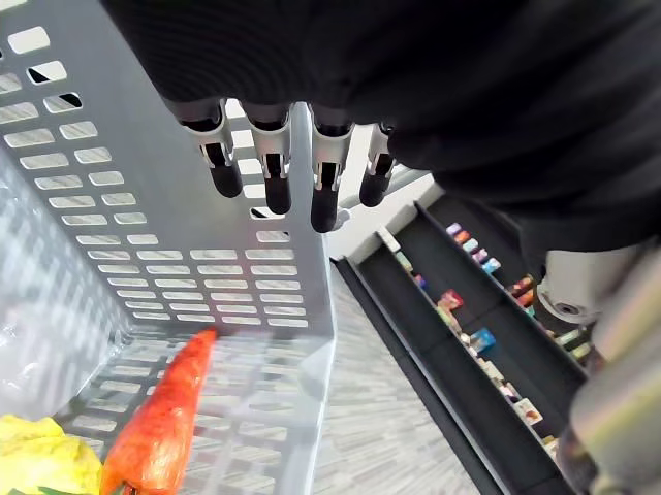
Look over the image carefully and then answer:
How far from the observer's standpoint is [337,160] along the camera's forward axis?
0.414ft

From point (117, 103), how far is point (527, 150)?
202 millimetres

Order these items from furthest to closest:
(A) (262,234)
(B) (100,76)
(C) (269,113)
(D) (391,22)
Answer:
(A) (262,234)
(B) (100,76)
(C) (269,113)
(D) (391,22)

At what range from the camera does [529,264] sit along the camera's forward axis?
0.130 m

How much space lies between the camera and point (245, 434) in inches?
9.24

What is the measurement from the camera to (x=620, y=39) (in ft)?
0.199

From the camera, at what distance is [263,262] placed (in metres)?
0.242

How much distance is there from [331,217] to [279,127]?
5.7cm

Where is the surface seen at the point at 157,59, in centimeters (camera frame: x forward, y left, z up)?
(7.0, 4.0, 4.4)

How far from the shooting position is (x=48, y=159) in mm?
197

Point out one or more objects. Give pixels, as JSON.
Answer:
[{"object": "carrot", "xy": [166, 414]}, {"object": "yellow vegetable", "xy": [36, 455]}]

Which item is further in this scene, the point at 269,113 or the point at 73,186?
the point at 73,186

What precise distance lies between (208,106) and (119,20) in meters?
0.036

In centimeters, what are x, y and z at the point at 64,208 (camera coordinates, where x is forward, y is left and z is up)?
(22.5, 19.6, 3.5)

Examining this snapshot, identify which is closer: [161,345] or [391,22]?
[391,22]

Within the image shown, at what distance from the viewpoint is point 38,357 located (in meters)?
0.241

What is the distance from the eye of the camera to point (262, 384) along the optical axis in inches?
10.48

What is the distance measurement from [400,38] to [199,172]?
16.5 cm
